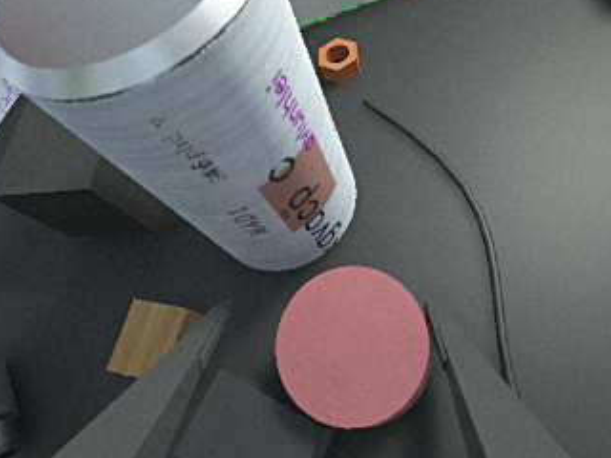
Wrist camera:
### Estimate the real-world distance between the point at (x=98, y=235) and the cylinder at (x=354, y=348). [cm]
Approximately 14.9 centimetres.

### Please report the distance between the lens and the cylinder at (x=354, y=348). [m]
Close to 0.142 metres.

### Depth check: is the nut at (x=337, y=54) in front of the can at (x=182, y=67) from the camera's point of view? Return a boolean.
false

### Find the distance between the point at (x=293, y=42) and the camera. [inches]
Around 4.3 inches.

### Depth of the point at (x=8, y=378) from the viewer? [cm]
Somewhere near 20.4 centimetres.

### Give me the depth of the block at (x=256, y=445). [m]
0.150 metres.

